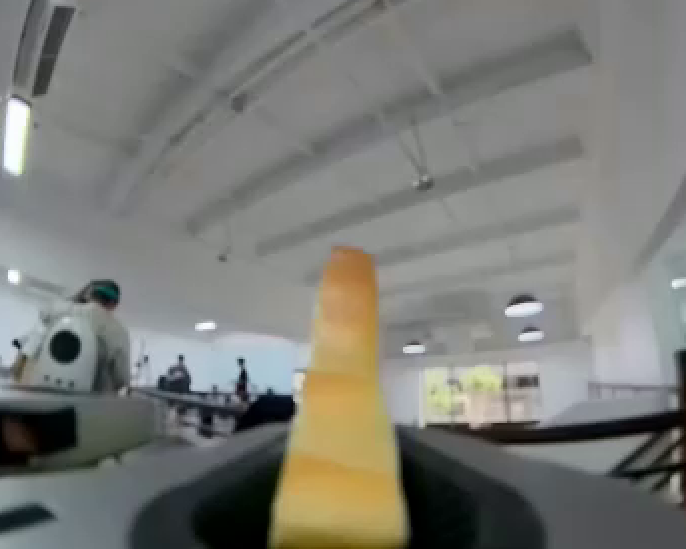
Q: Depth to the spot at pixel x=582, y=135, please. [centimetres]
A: 271.7 centimetres
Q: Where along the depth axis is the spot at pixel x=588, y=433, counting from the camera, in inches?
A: 35.5 inches
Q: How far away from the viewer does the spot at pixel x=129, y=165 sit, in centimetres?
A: 293.0 centimetres
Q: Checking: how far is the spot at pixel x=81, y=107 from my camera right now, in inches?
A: 82.0 inches
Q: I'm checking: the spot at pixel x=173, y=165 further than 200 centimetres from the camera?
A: yes
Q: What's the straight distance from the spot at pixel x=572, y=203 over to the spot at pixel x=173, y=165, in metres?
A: 5.247 metres
